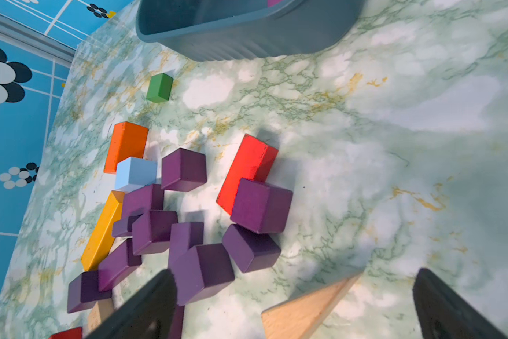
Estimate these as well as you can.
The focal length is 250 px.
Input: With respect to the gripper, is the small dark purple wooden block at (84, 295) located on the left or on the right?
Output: Left, judging by the image.
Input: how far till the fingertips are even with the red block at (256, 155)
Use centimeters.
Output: The red block at (256, 155): 11 cm.
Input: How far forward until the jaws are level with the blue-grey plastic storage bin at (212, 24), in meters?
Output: Around 0.13 m to go.
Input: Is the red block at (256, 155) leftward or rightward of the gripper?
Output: Looks like left.
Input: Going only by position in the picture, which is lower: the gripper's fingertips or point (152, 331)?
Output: Point (152, 331) is lower in the picture.
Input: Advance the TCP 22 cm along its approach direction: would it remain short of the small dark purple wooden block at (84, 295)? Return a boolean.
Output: False
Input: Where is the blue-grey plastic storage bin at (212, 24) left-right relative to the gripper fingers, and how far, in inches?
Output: About 2 in to the left.
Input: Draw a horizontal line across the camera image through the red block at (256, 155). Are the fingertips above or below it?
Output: The fingertips appear below the red block at (256, 155) in the camera image.
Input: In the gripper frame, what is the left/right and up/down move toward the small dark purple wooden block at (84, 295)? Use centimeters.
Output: You'd move 22 cm to the left and 16 cm down.
